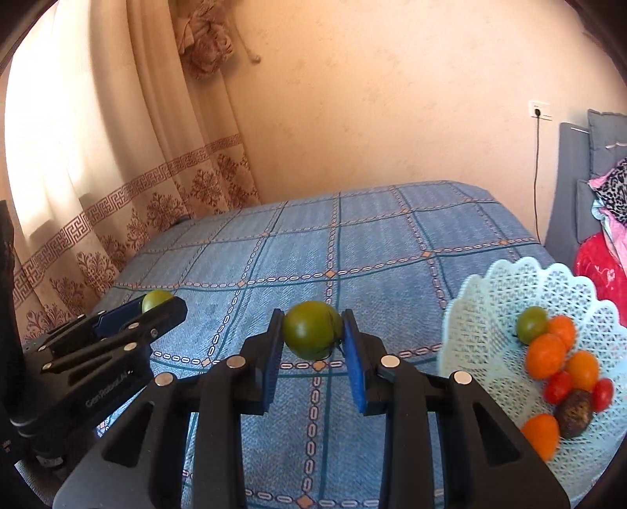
if the fingers only open to 4cm, is the green fruit @ (312, 325) narrow enough for them?
yes
Across the image, toward the green fruit @ (312, 325), which way does the pale blue lattice basket @ (480, 343) need to go? Left or right?
left
Tell me whether the pale blue lattice basket @ (480, 343) has to head closer to the camera or farther from the camera to reach the blue checked cloth @ (390, 255).
farther
Picture-wise, does getting the pale blue lattice basket @ (480, 343) to the blue checked cloth @ (390, 255) require moving it down or up?
up
